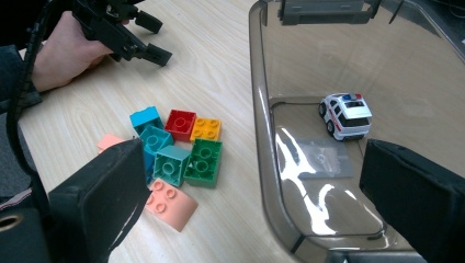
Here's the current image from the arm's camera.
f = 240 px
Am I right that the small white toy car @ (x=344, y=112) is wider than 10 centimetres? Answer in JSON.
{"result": false}
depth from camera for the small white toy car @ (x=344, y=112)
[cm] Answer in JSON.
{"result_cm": 26.0}
